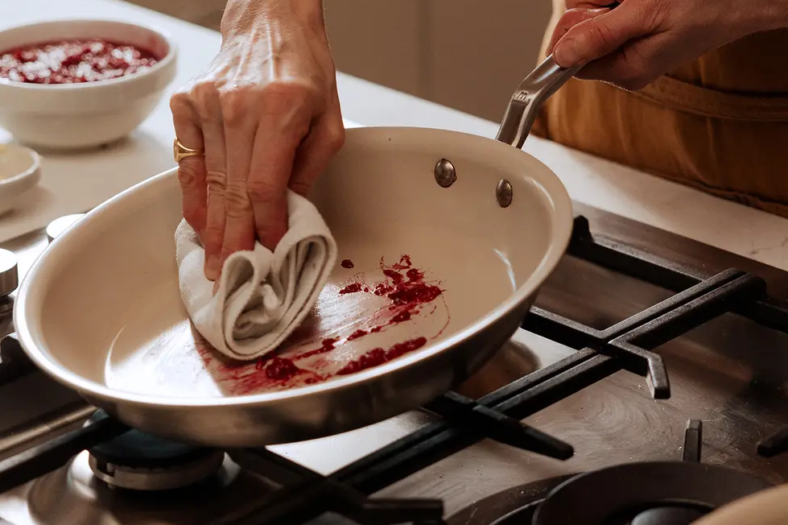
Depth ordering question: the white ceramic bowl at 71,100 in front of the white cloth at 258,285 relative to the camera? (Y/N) N
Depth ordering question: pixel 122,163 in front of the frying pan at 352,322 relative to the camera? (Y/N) N
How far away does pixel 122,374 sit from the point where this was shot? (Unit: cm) The depth is 90.3 centimetres.
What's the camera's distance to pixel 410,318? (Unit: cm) 93.3 centimetres or so.
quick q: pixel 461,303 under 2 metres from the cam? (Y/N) Y
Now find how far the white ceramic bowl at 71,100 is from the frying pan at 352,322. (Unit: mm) About 329 millimetres, straight-line.
